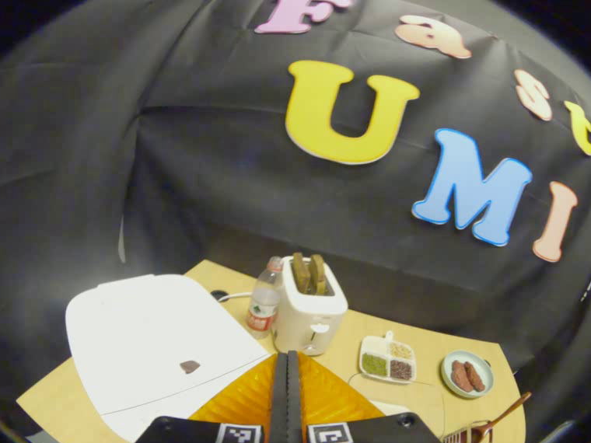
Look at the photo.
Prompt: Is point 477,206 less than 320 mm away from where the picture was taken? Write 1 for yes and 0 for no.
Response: 0

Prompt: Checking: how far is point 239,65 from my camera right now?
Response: 62.1 cm.

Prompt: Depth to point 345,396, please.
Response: Close to 8.3 cm.

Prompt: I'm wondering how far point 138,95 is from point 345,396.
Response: My estimate is 99.7 cm.

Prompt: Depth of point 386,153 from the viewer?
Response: Approximately 63.5 cm.

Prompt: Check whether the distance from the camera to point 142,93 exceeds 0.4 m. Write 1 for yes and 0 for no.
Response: 1

